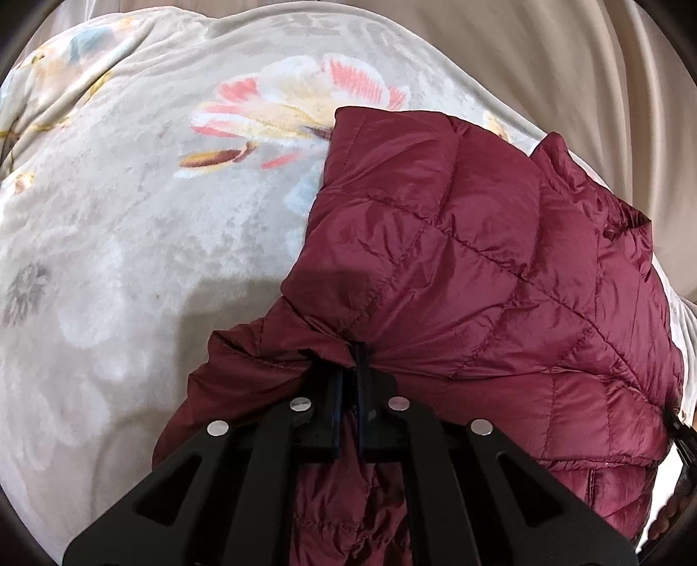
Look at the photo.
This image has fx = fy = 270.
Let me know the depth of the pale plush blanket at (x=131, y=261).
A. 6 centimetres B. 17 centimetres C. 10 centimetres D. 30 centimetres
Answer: C. 10 centimetres
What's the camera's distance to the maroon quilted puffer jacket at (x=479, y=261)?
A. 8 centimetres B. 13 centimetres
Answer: B. 13 centimetres
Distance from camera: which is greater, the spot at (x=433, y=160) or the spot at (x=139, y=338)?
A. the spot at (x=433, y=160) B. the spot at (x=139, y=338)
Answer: A. the spot at (x=433, y=160)
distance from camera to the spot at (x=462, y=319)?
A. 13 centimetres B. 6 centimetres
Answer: A. 13 centimetres
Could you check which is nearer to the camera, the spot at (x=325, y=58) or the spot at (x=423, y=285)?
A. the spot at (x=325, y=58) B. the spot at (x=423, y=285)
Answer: B. the spot at (x=423, y=285)
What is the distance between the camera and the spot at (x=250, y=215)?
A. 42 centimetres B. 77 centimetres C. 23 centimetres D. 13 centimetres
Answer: D. 13 centimetres
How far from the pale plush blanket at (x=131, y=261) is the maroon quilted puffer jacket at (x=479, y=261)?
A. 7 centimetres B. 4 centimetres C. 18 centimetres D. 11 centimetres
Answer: C. 18 centimetres
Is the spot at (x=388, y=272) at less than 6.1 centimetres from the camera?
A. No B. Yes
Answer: A. No
